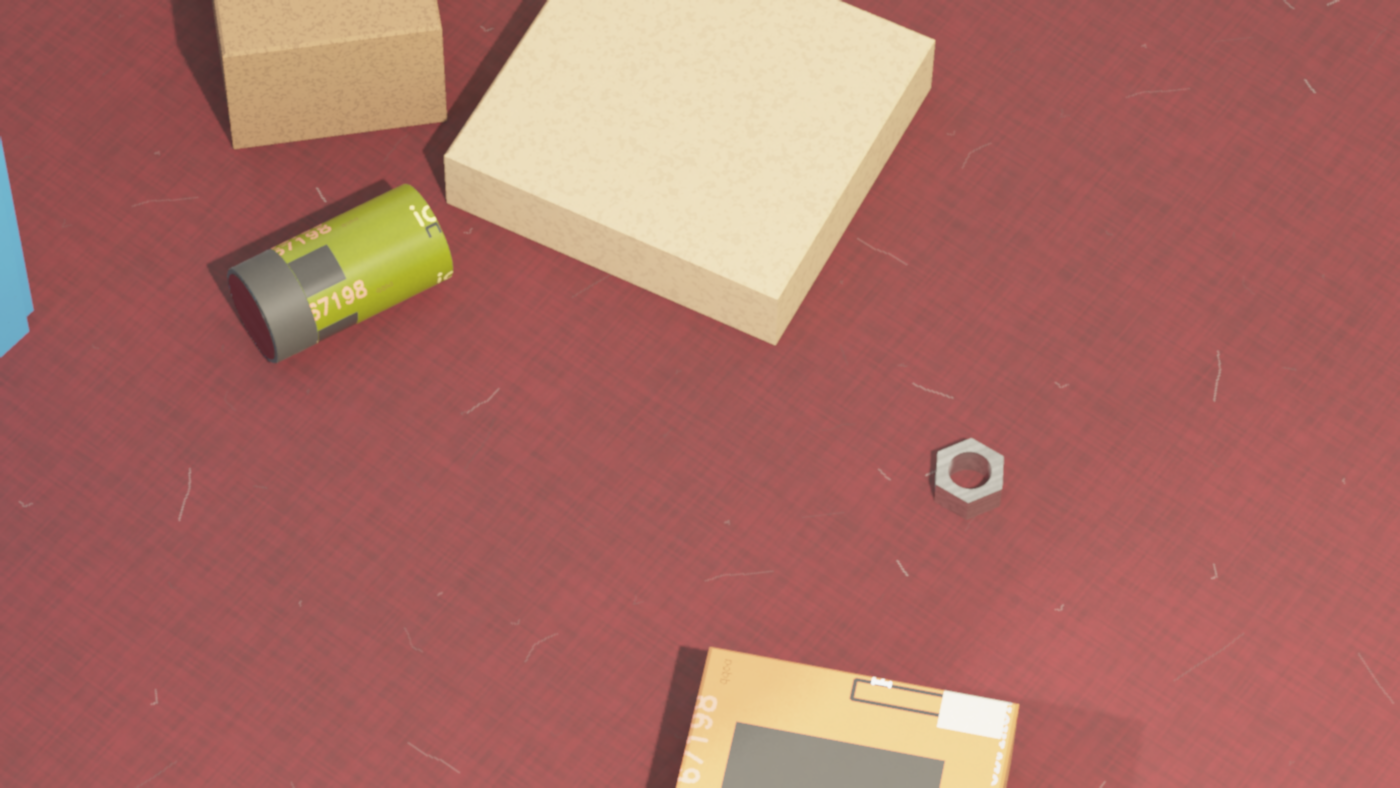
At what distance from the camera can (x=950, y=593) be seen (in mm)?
1149

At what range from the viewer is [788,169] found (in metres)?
1.189

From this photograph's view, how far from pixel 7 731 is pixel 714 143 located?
23.0 cm

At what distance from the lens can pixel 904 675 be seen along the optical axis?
1.137m

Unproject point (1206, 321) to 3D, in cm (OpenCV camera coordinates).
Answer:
(12.7, -1.8, 119.2)

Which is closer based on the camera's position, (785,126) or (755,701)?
(755,701)

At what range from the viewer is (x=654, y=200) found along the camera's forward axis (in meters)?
1.183

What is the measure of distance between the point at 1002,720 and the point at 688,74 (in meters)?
0.203

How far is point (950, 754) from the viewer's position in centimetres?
109.1

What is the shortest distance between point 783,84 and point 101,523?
0.204 m

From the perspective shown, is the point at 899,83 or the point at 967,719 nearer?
the point at 967,719

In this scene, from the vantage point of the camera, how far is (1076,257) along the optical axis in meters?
1.202

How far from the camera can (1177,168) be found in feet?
3.994

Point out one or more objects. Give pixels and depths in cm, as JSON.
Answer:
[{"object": "battery", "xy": [340, 273], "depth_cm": 116.8}, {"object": "box", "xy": [693, 142], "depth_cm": 119.3}]

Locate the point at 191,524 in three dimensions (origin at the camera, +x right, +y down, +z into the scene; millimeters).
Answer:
(-123, 32, 1157)

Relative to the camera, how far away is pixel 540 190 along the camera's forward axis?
1184mm

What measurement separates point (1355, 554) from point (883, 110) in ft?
0.536
